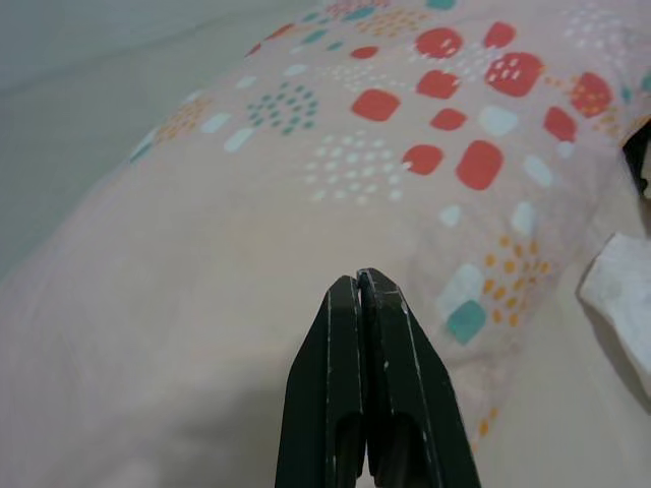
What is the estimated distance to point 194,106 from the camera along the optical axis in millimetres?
350

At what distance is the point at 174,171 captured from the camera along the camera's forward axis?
0.978ft

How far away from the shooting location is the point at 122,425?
0.214m

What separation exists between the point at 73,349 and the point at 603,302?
0.364 metres

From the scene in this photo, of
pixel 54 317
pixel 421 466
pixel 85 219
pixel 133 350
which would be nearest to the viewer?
pixel 421 466

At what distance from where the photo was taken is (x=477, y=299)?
24.0 centimetres

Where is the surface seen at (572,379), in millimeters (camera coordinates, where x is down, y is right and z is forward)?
(99, 178, 304)

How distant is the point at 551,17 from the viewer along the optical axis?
0.323 metres

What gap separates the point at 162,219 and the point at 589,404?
32.1 cm

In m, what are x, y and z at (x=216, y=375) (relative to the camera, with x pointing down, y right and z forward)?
(0.067, -0.057, 0.211)

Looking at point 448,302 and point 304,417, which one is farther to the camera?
point 448,302

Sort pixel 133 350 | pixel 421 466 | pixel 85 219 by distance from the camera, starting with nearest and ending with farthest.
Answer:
pixel 421 466 → pixel 133 350 → pixel 85 219

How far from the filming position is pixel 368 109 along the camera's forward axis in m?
0.283

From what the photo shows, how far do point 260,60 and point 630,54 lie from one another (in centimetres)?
29.4

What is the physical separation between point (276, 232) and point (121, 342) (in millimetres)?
106

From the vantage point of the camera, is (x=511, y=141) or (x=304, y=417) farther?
(x=511, y=141)

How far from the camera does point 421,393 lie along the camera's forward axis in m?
0.067

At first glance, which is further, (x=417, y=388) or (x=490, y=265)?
(x=490, y=265)

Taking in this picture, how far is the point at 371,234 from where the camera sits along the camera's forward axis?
0.234 meters

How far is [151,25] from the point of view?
2.596ft

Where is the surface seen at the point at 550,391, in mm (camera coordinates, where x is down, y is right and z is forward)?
(107, 161, 301)

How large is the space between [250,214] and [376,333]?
18.7 cm

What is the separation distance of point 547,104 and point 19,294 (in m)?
0.385
